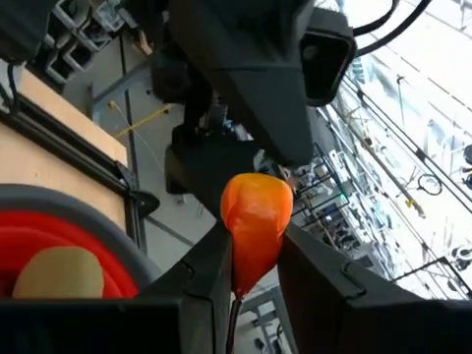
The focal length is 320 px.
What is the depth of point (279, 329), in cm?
279.5
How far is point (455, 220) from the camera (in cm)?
385.0
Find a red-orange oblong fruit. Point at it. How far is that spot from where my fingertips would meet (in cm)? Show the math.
Where the fingertips would meet: pixel (251, 233), depth ≈ 10.9 cm
Red-orange oblong fruit: pixel (257, 197), depth ≈ 9.9 cm
Ahead = object depth - fingertip depth = 9.9 - 10.9 = -1.0 cm
Right of the fingertips ≈ 0.1 cm
Down from the fingertips ≈ -1.3 cm
Straight-line distance = sqrt(ahead^2 + right^2 + down^2) = sqrt((-1.0)^2 + 0.1^2 + (-1.3)^2) = 1.6 cm
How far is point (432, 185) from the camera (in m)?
4.10
